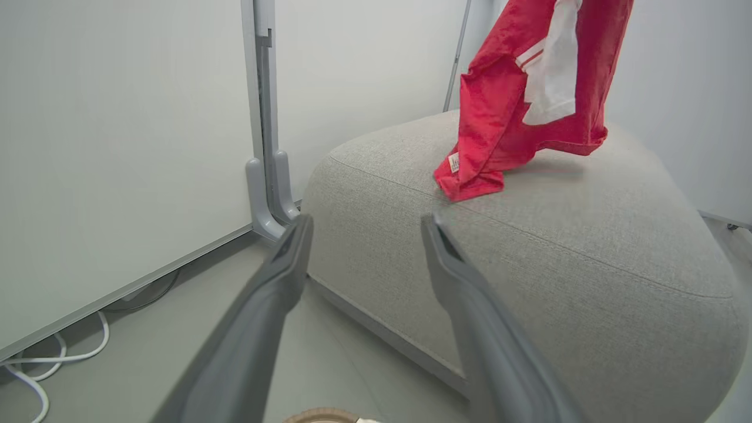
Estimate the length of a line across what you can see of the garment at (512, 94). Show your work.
Physical span: about 17.8 cm
Edges: (460, 84), (603, 112)
Span in the image = sqrt((603 - 460)^2 + (112 - 84)^2) = 146 px
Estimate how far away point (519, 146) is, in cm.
35.2
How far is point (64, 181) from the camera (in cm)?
37.8
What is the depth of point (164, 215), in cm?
51.7
